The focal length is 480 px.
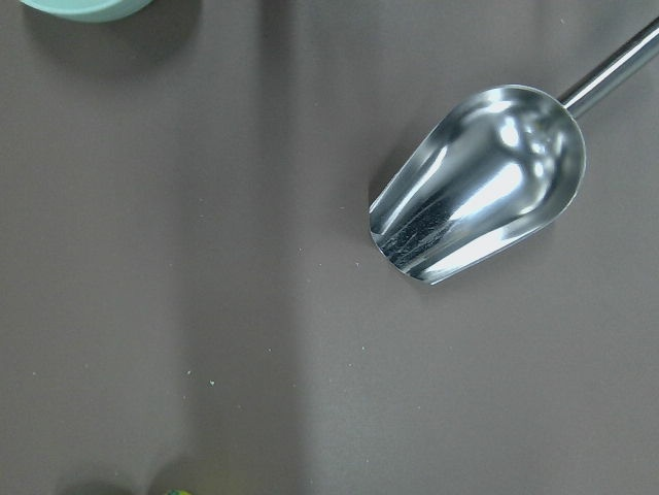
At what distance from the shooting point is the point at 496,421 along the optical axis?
0.356 meters

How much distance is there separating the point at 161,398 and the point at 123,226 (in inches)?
5.32

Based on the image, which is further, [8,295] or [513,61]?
[8,295]

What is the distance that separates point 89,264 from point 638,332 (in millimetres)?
413

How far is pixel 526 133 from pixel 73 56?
1.084 feet

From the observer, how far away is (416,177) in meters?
0.325

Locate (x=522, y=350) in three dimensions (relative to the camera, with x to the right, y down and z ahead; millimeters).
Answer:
(142, 77, 352)

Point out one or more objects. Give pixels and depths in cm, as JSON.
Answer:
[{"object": "metal scoop", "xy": [478, 180], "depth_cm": 32.2}]

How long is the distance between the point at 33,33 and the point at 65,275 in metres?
0.183

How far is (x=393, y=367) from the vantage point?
0.357 m

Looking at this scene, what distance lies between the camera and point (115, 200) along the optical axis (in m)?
0.359

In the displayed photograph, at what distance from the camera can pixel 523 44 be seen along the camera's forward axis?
1.110 feet

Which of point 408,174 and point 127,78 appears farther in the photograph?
point 127,78

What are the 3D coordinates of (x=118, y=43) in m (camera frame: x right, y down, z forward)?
(-0.157, -0.149, 0.351)

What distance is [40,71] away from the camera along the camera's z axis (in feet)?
1.166

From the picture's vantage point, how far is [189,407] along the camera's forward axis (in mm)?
367

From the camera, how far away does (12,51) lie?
0.355m
